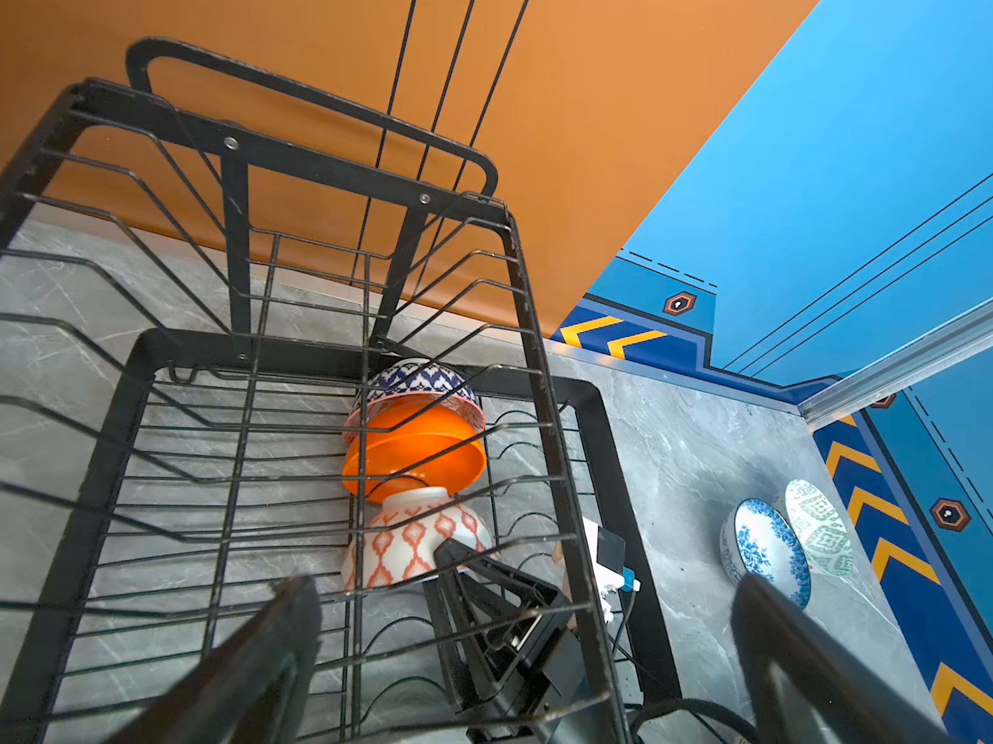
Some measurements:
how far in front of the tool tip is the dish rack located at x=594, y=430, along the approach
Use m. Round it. 0.34 m
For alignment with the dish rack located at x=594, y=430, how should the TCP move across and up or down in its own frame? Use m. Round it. right: 0.08 m and down: 0.20 m
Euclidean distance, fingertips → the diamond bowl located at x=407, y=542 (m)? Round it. 0.20 m
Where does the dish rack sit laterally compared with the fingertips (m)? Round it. right: 0.08 m
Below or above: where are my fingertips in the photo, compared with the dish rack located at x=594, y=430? below
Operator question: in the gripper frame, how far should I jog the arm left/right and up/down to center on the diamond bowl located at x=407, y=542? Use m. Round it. left: 0.08 m and down: 0.13 m
